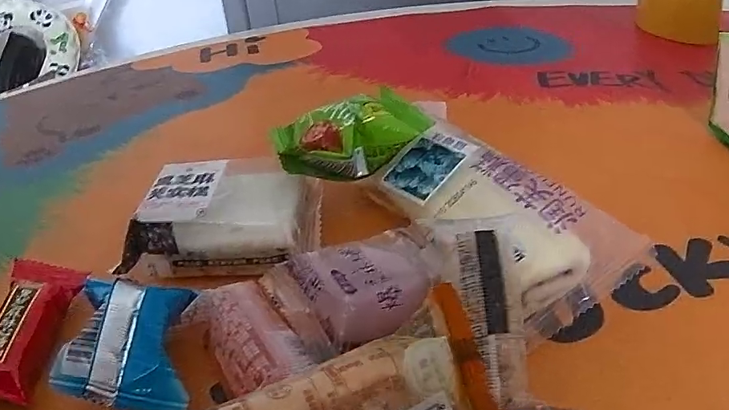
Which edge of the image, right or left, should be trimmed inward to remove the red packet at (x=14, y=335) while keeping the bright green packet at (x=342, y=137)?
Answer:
left
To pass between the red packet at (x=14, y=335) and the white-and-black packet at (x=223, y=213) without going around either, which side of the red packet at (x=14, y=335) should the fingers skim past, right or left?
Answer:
right
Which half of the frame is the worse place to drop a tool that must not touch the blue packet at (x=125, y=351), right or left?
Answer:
left
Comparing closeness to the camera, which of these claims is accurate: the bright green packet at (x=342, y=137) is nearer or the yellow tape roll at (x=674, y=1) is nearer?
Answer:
the bright green packet is nearer
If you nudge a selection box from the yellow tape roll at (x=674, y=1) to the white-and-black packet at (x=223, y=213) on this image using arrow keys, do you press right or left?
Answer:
left
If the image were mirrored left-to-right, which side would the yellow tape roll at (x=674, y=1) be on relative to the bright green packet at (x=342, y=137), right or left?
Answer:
left
